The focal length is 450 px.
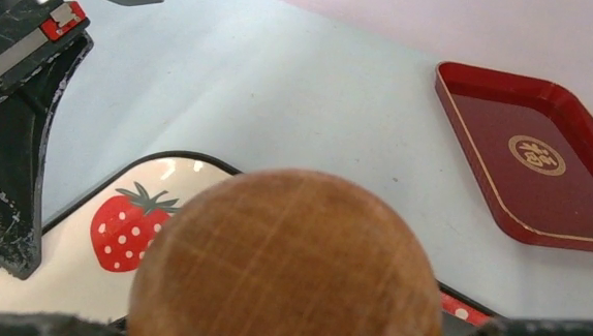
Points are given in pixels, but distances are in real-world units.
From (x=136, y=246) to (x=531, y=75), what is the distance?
1.565 ft

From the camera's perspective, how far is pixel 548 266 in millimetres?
317

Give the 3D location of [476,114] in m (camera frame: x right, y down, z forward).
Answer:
(0.184, -0.054, 0.455)

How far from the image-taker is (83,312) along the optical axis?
219 millimetres

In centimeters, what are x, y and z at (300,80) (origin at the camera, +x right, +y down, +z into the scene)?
(0.3, -8.4, 43.3)

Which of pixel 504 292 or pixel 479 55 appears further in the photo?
pixel 479 55

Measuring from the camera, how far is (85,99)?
34.7 cm

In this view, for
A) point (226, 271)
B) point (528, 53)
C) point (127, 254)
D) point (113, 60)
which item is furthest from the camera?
point (528, 53)

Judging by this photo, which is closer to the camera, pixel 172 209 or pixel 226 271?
pixel 226 271

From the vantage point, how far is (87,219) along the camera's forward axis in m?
0.258

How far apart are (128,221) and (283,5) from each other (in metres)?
0.374

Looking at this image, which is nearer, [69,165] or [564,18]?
[69,165]

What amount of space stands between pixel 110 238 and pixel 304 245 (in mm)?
221

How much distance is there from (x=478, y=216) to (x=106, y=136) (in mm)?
284

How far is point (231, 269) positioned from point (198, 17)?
47.0 cm

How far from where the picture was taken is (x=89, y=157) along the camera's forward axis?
0.302 metres

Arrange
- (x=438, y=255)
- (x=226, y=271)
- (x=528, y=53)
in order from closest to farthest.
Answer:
(x=226, y=271) → (x=438, y=255) → (x=528, y=53)

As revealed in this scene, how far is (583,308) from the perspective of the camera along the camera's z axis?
0.966 feet

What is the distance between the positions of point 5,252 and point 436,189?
29.1 cm

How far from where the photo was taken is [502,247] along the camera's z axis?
320mm

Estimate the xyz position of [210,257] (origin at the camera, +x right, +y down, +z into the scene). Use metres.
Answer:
(-0.012, 0.013, 0.061)

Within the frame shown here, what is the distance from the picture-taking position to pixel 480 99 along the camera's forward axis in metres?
0.481

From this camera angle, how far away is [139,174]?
0.292 metres
